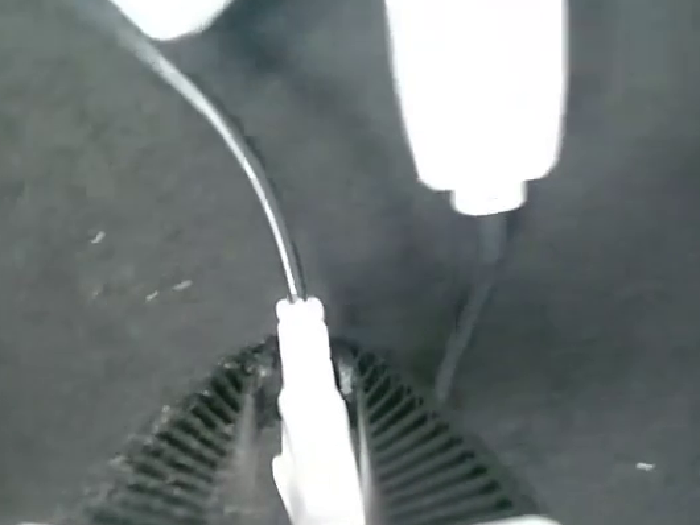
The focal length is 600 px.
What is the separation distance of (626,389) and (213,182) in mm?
108

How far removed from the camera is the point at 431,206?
128 millimetres

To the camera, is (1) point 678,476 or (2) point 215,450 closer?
(2) point 215,450

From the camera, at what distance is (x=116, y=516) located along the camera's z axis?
0.266 ft

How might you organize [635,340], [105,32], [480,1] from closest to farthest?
[480,1]
[105,32]
[635,340]

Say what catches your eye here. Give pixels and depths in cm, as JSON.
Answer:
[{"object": "white outlet socket", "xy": [476, 86], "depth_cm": 9.3}, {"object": "slim white plug", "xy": [313, 443], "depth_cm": 11.4}]

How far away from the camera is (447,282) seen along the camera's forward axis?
13.4 centimetres

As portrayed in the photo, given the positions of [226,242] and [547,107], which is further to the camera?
[226,242]

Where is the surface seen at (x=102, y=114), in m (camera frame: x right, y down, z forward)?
(-0.050, -0.030, 0.122)

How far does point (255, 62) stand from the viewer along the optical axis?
118mm

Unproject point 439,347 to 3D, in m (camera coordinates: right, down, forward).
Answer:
(0.021, 0.020, 0.141)

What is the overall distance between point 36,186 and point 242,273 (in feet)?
0.153

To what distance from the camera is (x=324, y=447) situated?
0.113 m

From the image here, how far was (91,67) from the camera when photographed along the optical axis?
0.118m

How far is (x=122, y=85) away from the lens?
11.9 centimetres

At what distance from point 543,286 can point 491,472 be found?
5.5 centimetres

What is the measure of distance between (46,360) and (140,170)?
5.5cm

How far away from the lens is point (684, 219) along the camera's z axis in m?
0.129
